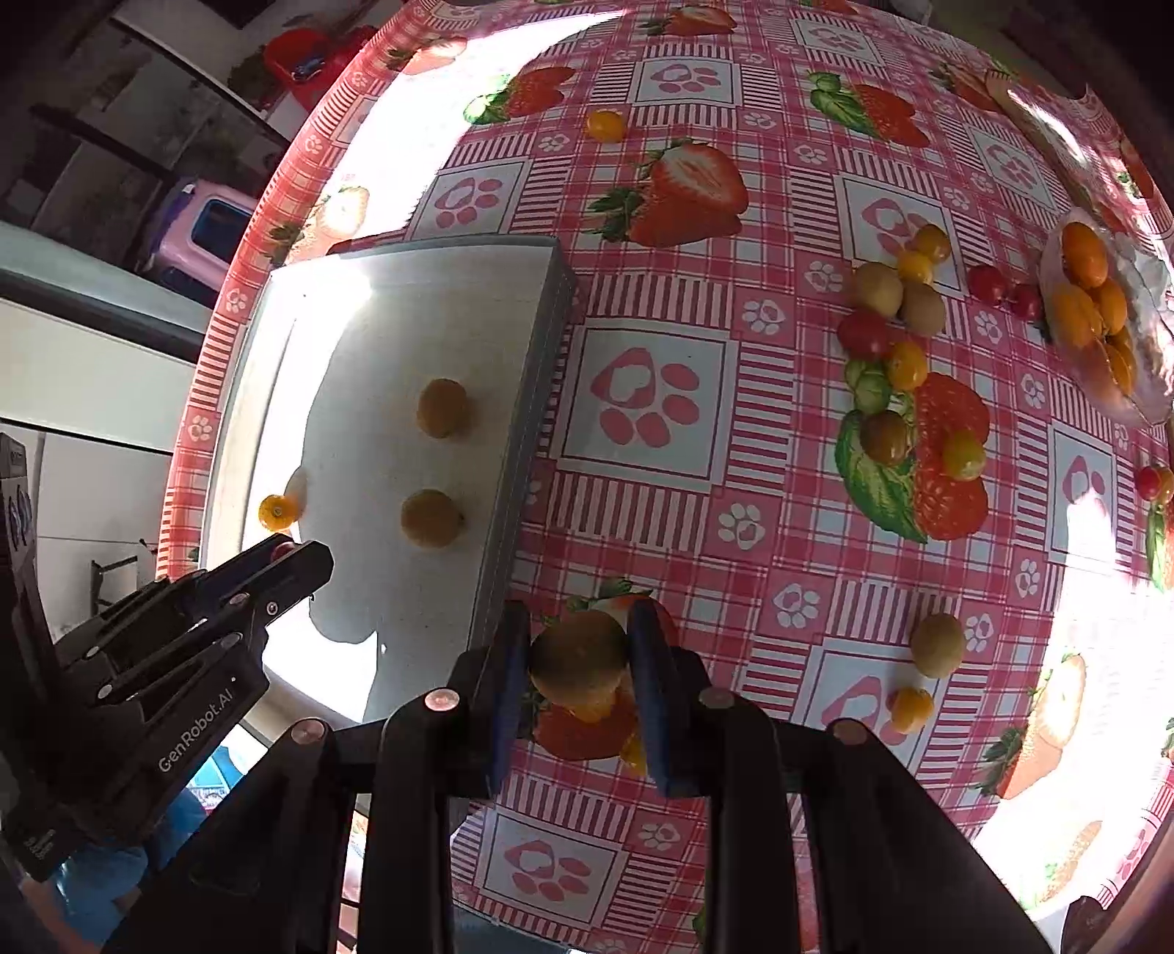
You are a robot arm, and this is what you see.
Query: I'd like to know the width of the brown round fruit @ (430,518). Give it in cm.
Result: 2.5
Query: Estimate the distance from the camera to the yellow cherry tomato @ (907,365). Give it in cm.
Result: 14.5
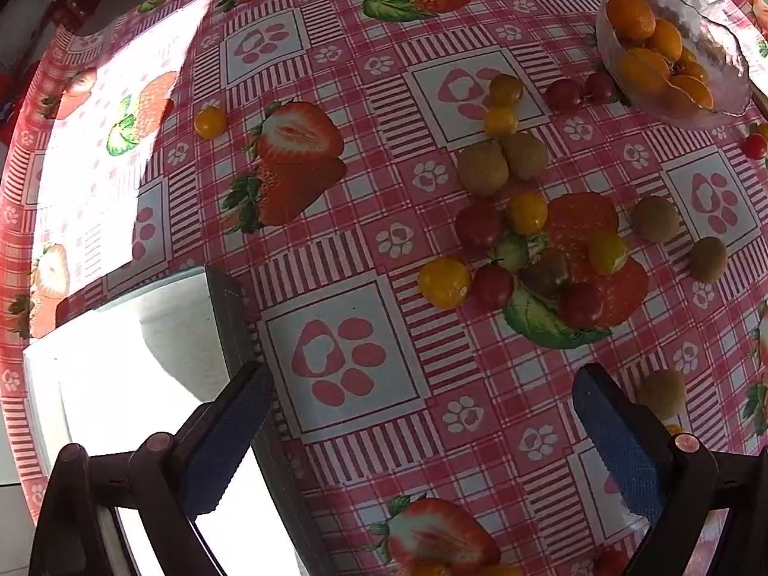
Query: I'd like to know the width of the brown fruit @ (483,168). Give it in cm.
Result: 2.6
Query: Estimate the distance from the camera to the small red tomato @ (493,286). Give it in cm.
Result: 16.8
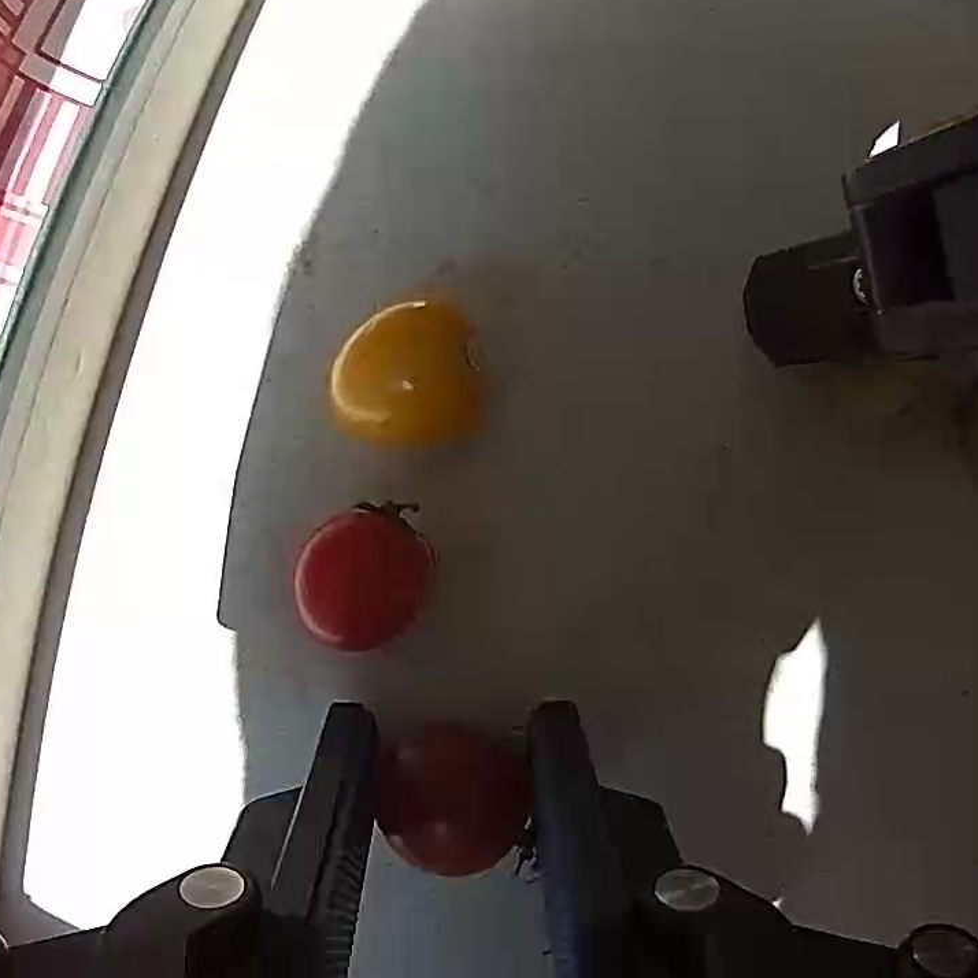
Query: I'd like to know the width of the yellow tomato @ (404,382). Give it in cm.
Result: 2.2
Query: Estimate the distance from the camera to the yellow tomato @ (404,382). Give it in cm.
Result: 12.1
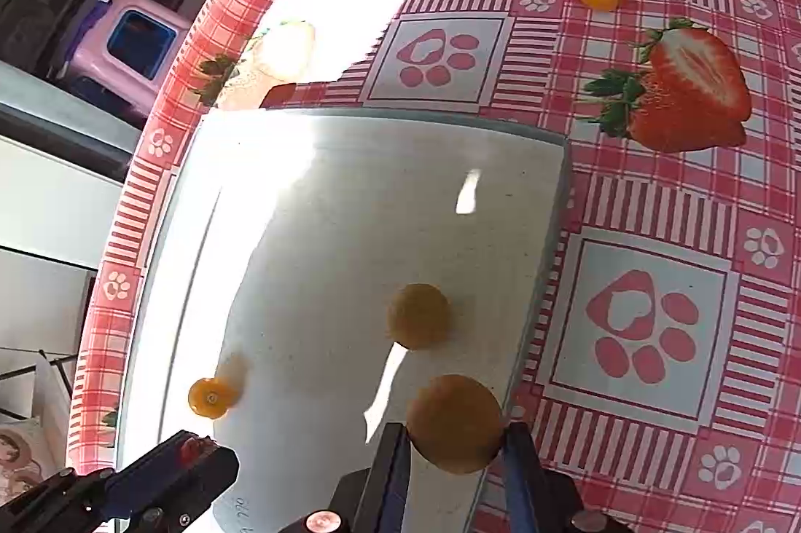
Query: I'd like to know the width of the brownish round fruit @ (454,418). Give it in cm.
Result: 2.6
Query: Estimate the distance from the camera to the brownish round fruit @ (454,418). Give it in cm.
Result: 11.6
